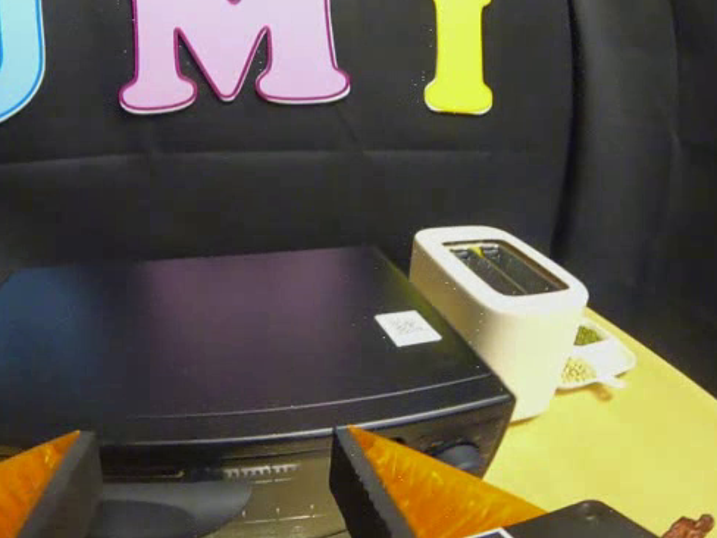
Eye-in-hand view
Say which is nearer to the lens: the toaster oven located at (197, 384) or the white toaster located at (497, 305). The toaster oven
Tell me how far into the scene point (598, 232) sits, measured from the camera. Report lengths in m. Around 1.05 m
What's the range from the camera to point (334, 185)? Report lengths in m. Around 0.78 m
Now find how far point (62, 19) is from the toaster oven located at (197, 384). Report lengths in m. Around 0.64 m
So how far away from us is point (62, 19) in this picture? Report lengths in m. Around 0.50 m
